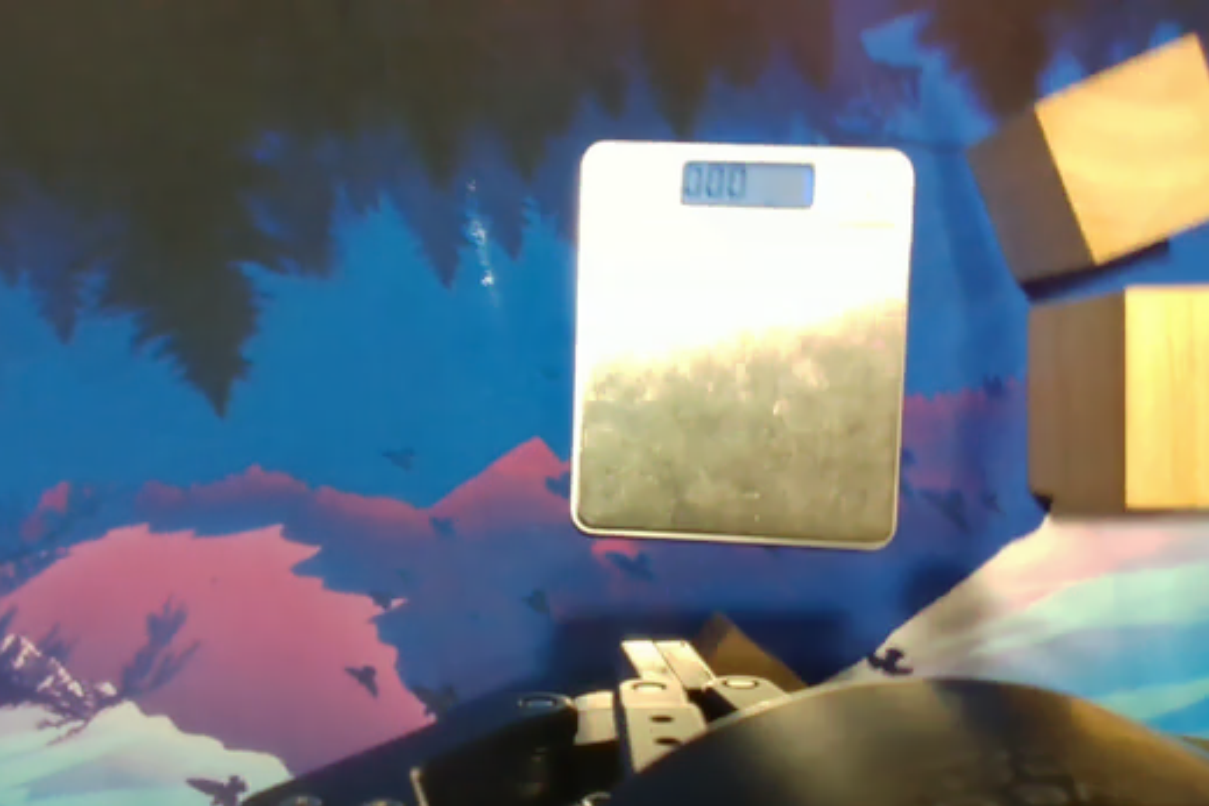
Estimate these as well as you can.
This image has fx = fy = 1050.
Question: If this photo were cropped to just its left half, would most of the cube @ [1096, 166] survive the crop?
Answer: no

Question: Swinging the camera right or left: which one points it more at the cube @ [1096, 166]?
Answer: right

